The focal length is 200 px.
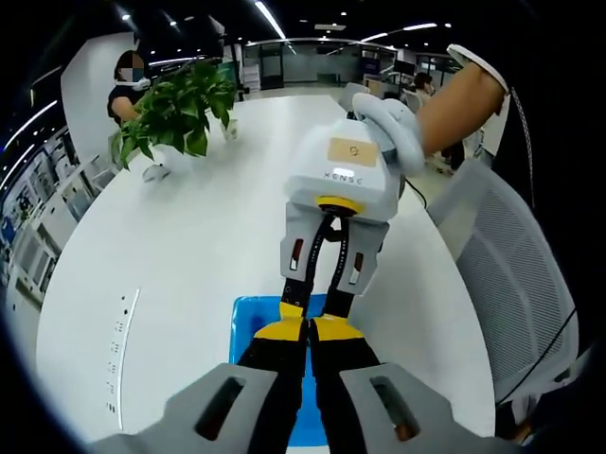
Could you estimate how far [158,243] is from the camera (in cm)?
32.7

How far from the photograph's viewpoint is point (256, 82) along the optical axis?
521.0 cm

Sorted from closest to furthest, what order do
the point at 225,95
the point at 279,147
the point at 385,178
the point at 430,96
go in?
the point at 385,178, the point at 225,95, the point at 279,147, the point at 430,96

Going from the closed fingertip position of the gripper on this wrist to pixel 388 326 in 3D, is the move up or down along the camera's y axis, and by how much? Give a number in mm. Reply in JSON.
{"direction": "down", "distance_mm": 73}

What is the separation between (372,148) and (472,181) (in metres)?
0.352

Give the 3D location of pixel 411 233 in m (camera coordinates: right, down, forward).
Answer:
(0.195, 0.010, 0.338)

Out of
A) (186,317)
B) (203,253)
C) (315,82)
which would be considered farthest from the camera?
(315,82)

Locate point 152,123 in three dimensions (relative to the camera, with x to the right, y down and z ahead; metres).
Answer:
(-0.382, -0.258, 0.333)

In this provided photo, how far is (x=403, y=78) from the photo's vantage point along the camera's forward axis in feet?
11.500

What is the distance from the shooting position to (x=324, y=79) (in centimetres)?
512.2

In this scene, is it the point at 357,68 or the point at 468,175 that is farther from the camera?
the point at 357,68

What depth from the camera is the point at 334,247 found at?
0.321 meters

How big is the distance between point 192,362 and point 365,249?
0.840 ft

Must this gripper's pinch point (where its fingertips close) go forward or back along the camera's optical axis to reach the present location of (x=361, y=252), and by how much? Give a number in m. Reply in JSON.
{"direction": "forward", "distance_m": 0.038}

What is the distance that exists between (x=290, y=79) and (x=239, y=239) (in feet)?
22.516

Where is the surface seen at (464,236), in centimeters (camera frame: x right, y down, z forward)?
(32.3, 1.9, 31.8)

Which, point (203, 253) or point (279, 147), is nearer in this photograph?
point (203, 253)

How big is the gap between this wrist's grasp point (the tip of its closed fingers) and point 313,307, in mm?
110

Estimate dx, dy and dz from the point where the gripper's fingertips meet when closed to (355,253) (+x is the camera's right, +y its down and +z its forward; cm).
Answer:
(3.5, -3.8, 3.9)

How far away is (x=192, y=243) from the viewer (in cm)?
32.8

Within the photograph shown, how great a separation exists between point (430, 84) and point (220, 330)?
2339mm

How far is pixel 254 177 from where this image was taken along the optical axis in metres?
0.472

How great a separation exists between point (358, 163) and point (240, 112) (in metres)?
1.255

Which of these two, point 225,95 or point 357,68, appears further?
point 357,68

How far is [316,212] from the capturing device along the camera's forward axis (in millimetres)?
159

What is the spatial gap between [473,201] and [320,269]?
13.01 inches

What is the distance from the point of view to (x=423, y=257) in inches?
11.78
